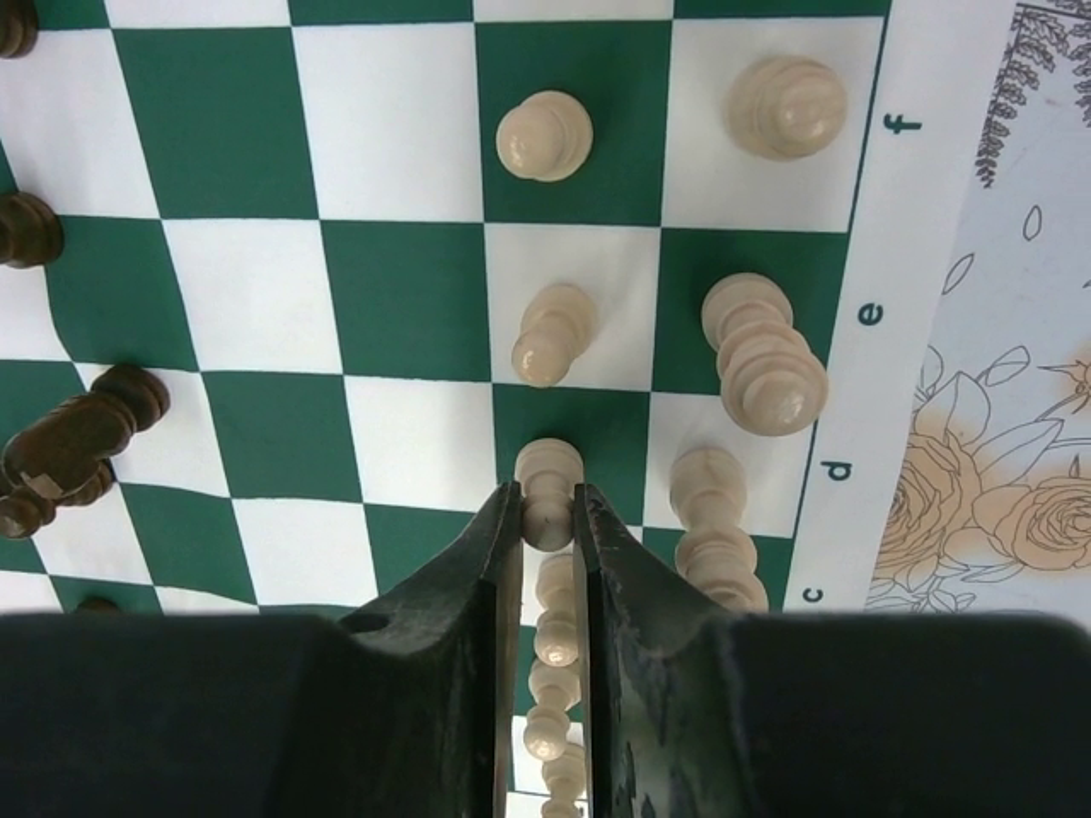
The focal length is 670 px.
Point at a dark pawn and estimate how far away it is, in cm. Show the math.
Location: (31, 237)
Edges: (31, 195), (31, 264)
Apparent size = 264 - 195 = 69 px
Physical size: about 1.6 cm
Distance = focal length * physical size / apparent size = 670 * 1.6 / 69 = 15.5 cm
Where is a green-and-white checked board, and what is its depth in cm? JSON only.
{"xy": [304, 239], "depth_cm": 14.8}
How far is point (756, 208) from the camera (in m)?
0.132
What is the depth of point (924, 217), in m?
0.129
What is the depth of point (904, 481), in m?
0.155
